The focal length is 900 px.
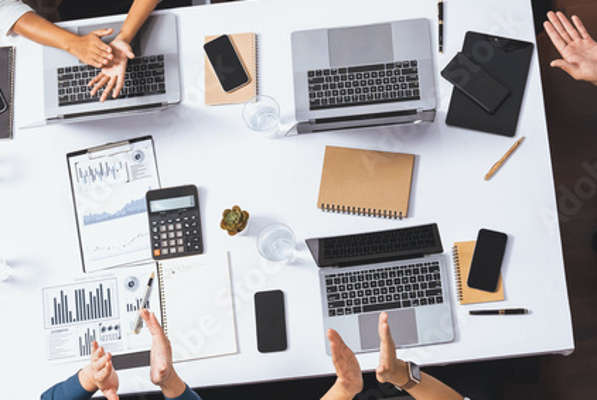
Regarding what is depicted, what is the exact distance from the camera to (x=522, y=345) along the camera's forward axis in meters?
2.49

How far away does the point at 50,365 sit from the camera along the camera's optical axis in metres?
2.62

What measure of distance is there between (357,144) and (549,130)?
3.83 feet

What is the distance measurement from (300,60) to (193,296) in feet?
2.50

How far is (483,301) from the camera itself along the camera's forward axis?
2.52 m

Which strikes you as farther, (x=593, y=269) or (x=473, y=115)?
(x=593, y=269)

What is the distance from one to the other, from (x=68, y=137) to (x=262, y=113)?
23.7 inches

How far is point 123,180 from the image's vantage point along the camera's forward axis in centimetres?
269

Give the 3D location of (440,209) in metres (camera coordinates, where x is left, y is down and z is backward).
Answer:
(-0.40, 0.03, -2.58)

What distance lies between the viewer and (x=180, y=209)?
264 centimetres

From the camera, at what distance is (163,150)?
2.70m

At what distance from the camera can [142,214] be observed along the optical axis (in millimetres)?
2665

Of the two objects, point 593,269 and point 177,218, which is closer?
point 177,218

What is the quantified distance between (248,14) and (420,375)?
1182mm

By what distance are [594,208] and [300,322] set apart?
1418mm

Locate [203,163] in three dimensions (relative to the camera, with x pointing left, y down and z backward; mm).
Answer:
(285, -111, -2679)

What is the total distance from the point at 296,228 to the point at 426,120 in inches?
19.2

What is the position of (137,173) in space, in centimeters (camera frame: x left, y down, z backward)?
(48, -8, -270)

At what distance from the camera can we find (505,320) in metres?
2.51

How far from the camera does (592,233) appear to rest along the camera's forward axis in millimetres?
3386

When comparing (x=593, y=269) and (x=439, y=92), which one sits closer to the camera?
(x=439, y=92)
